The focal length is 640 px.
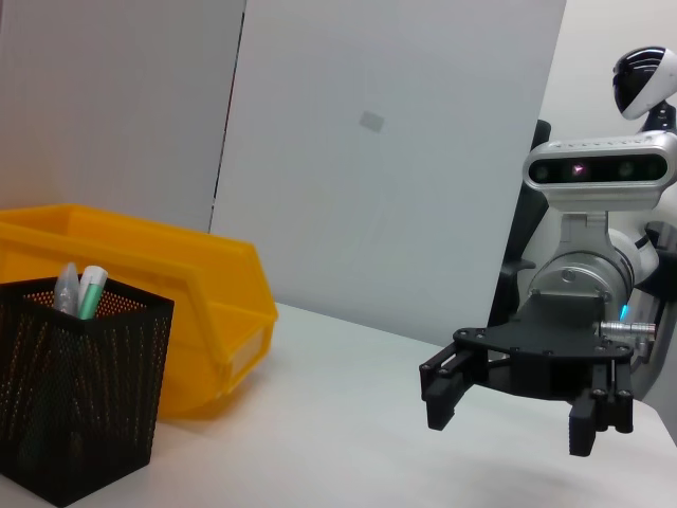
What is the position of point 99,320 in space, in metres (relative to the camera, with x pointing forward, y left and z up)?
(0.345, 0.123, -0.034)

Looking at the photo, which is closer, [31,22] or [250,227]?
[31,22]

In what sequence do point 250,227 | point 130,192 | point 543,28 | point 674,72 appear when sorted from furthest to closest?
point 674,72 → point 250,227 → point 543,28 → point 130,192

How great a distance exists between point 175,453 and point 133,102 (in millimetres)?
389

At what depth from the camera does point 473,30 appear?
80.2 cm

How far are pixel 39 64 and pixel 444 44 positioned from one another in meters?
0.481

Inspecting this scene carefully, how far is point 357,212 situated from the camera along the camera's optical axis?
2.825 ft

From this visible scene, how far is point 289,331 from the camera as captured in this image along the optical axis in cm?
75.5

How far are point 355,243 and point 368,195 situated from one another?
0.222 ft

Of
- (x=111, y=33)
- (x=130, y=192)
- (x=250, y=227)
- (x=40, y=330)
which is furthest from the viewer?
(x=250, y=227)

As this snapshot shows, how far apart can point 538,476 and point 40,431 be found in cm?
36.3

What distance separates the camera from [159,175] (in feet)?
2.471

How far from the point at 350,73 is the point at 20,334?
590 millimetres

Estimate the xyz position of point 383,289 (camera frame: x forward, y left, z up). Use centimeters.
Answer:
(86.8, -7.0, -4.4)

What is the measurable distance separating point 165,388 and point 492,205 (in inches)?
20.00

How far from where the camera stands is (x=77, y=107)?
59.5 cm

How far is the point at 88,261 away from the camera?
0.465 m

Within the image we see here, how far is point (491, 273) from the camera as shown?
33.04 inches

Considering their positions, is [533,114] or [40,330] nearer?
[40,330]

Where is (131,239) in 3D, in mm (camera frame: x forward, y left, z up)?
(590, 182, 16)

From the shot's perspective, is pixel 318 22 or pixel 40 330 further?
pixel 318 22

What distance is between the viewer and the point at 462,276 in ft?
2.774

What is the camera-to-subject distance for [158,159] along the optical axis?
74.3 cm
